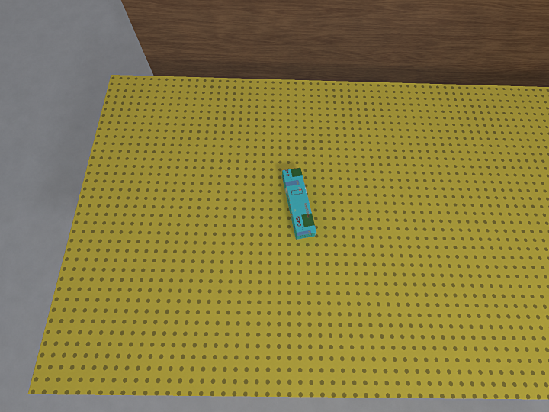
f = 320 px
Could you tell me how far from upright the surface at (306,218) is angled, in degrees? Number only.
90
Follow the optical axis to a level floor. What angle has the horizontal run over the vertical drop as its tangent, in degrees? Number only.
22
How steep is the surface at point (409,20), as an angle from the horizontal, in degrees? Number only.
90
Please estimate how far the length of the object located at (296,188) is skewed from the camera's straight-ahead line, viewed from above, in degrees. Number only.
14
